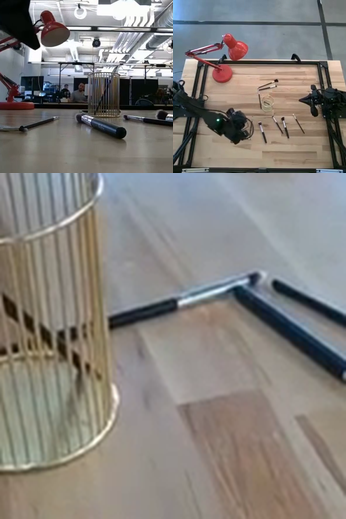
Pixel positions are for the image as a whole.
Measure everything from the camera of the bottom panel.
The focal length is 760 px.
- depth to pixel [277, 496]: 29 centimeters
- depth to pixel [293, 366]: 36 centimeters
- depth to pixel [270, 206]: 49 centimeters
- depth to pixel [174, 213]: 49 centimeters
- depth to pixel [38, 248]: 26 centimeters
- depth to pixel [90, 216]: 27 centimeters
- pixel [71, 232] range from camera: 27 centimeters
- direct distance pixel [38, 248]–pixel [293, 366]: 14 centimeters
